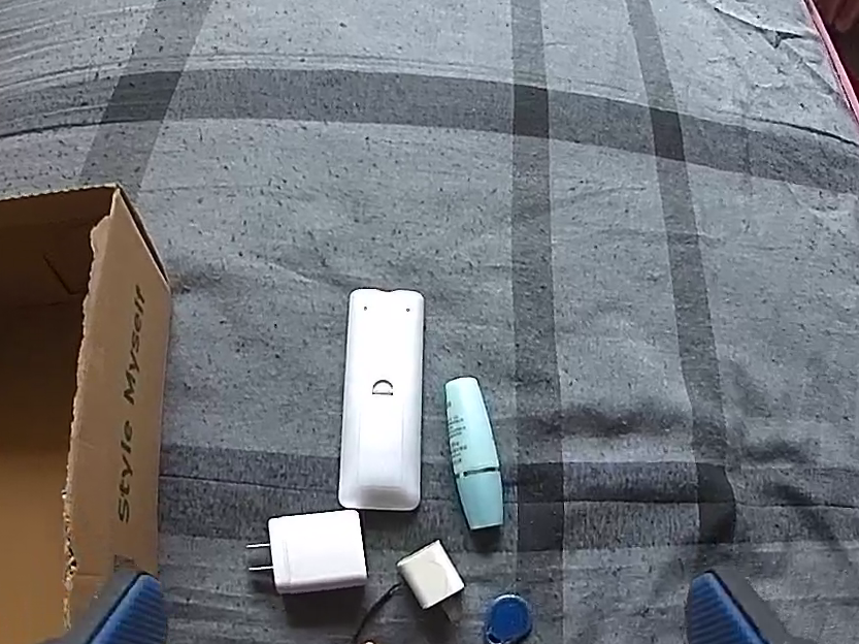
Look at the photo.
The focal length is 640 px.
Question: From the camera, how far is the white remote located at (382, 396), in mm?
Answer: About 364mm from the camera.

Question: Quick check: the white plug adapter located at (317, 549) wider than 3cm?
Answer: yes

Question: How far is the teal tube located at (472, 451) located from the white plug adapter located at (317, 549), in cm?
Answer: It comes to 10cm.

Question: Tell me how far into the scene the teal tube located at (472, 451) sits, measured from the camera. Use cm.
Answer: 35cm.

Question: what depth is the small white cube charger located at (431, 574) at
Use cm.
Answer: Depth: 33cm.

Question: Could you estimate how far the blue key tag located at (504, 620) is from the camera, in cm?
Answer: The depth is 34cm.

